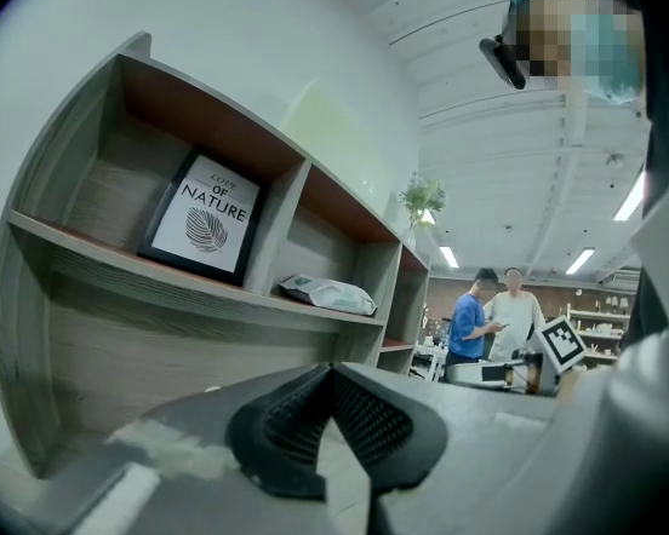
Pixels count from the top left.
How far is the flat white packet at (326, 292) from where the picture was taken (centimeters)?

31.3 cm.

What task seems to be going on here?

A gripper seems to be working at a shelf unit, perhaps to pick up or place an item, though it isn't holding anything clearly.

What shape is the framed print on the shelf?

Rectangular

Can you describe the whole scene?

A dark gripper is in front of a grey wooden shelf unit that holds a framed print and a soft white packet, with a leafy plant nearby. In the background of the bright room, two people stand close together near some equipment with a black and white square marker. More shelves with items on them are at the far right, under a white ceiling with strip lights.

